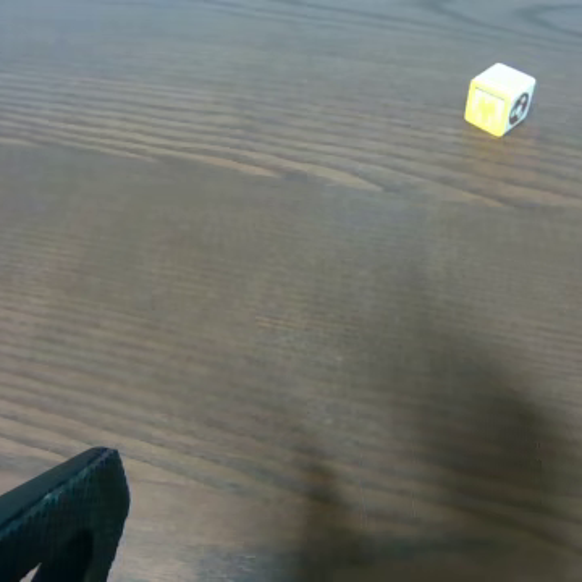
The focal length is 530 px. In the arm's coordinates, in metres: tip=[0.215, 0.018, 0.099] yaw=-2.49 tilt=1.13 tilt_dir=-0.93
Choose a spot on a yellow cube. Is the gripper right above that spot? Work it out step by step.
Yellow cube: at (500, 101)
Spot straight below the gripper: below the picture
Offset right in the picture ≈ 0.087 m
Offset up in the picture ≈ 0.264 m
Picture right, in the arm's axes = (cos(yaw), sin(yaw)) = (cos(-2.49), sin(-2.49)) = (-0.795, -0.606)
Picture up, in the arm's axes = (-sin(yaw), cos(yaw)) = (0.606, -0.795)
Move = offset right · picture right + offset up · picture up = 0.087 · (-0.795, -0.606) + 0.264 · (0.606, -0.795) = (0.091, -0.263) m
Goal = tip + move = (0.215, 0.018) + (0.091, -0.263) = (0.306, -0.245) m
Length of the move = √(0.091² + (-0.263)²) = 0.278 m
Lined up (within 0.02 m)? 0.278 ≥ 0.02, so no
